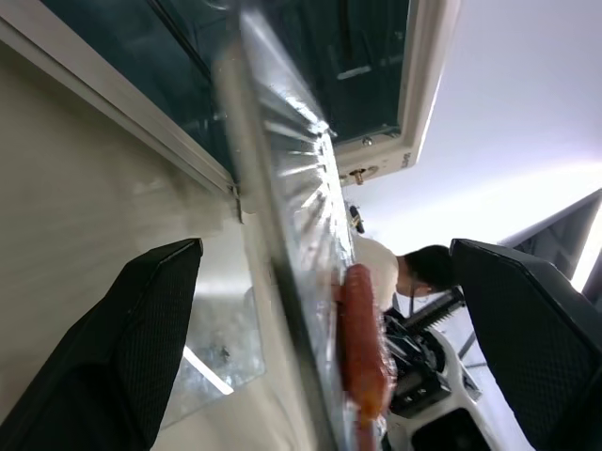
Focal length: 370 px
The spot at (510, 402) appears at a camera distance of 2.8 in.
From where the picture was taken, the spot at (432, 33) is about 8.7 in away.
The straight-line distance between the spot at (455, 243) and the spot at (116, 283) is 3.3 in.
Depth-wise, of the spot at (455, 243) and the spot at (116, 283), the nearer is the spot at (116, 283).
